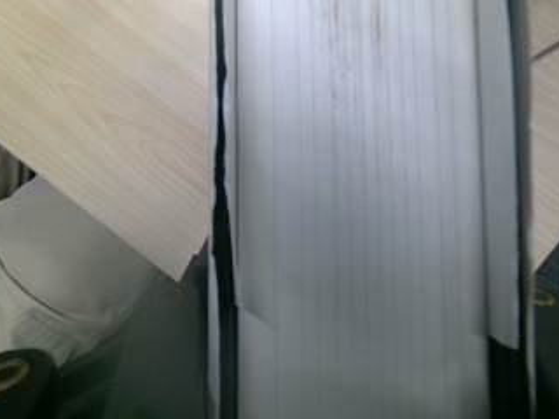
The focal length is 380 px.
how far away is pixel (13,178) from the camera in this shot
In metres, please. The camera is separated from pixel (13,178) by 0.504 metres.
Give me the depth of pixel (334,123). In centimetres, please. The camera is separated from pixel (334,123) by 6.3 centimetres.
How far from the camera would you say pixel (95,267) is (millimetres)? The camera is separated from pixel (95,267) by 409 millimetres.
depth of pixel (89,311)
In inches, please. Pixel (89,311) appears at a camera distance of 16.0 inches.
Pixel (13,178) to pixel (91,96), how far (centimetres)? The real-world distance between pixel (13,178) and pixel (91,96) is approximately 28.4 centimetres.
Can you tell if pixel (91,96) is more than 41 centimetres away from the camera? Nope
